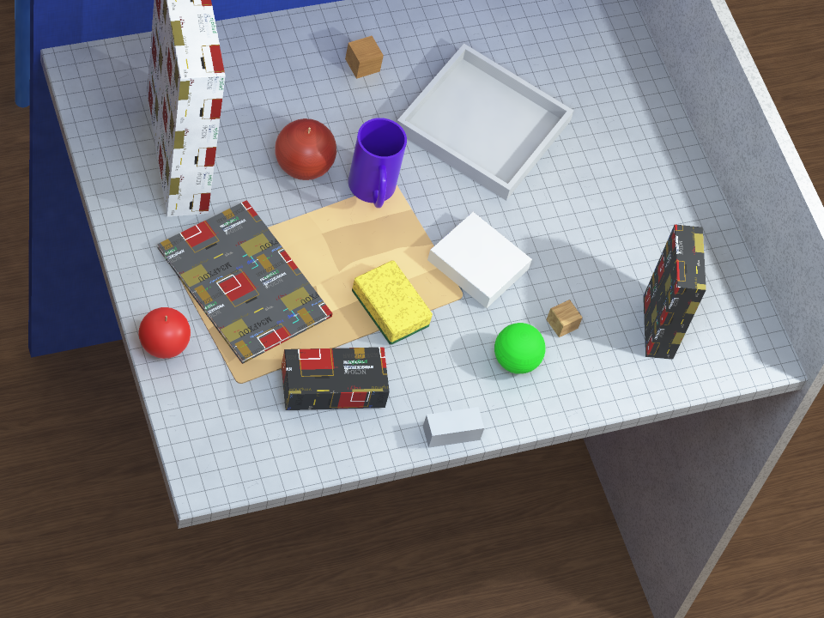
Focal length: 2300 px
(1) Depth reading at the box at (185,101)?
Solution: 2.84 m
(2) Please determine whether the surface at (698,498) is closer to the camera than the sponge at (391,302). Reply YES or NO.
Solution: NO
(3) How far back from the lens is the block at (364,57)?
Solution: 3.20 m
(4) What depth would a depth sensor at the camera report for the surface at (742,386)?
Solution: 3.05 m
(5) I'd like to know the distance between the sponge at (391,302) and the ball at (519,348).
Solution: 0.18 m
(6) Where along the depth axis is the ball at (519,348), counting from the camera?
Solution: 2.96 m
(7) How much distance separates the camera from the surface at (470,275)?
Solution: 3.04 m
